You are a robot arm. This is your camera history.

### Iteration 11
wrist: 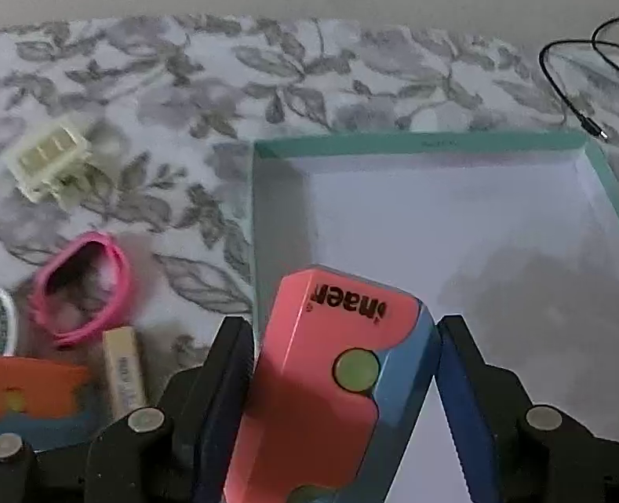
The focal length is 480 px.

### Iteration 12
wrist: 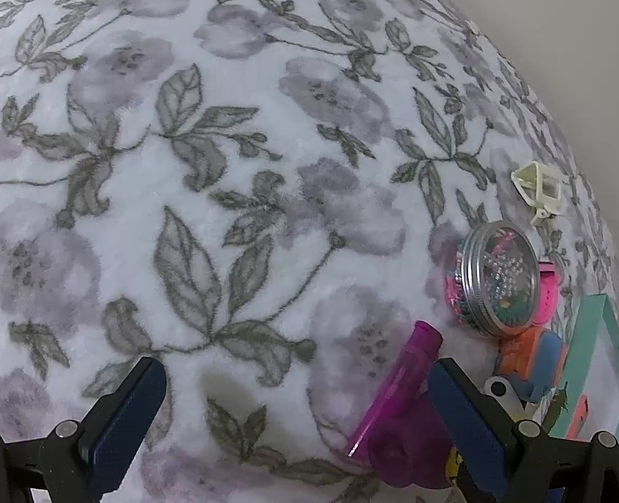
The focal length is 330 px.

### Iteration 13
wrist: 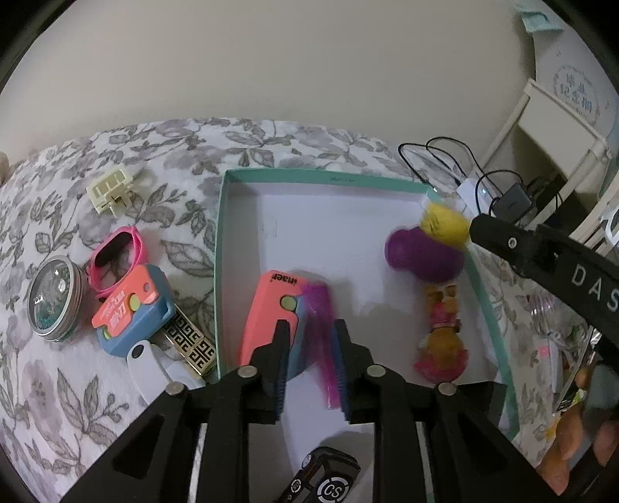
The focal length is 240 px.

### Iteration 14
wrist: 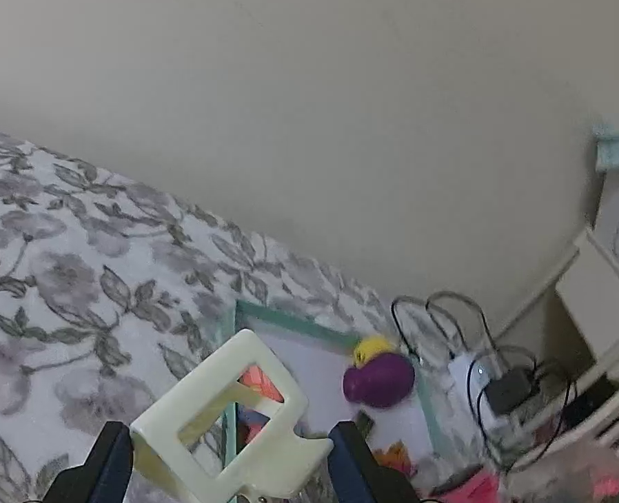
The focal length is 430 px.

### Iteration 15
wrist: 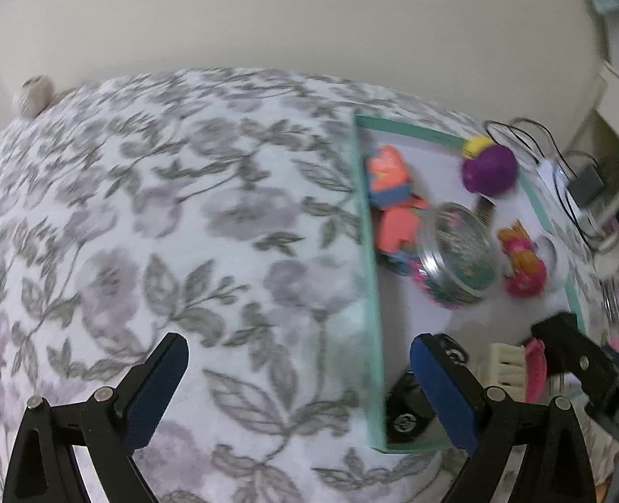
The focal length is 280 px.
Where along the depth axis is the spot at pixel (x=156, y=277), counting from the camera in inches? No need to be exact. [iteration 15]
7 in.

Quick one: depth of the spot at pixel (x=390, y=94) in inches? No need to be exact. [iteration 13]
12 in, roughly.

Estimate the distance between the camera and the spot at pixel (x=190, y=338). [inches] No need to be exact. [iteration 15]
It's 6 in away.

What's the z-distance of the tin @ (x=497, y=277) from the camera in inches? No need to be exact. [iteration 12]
The depth is 6 in.

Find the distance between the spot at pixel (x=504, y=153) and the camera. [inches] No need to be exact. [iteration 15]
I'd estimate 9 in.

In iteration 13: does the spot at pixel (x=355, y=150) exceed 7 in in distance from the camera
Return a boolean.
True

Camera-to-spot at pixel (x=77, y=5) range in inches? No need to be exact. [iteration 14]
I'd say 16 in.

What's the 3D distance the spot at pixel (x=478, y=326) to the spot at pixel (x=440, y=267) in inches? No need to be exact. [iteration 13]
I'd say 4 in.

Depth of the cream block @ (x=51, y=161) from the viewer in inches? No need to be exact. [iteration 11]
Around 10 in.

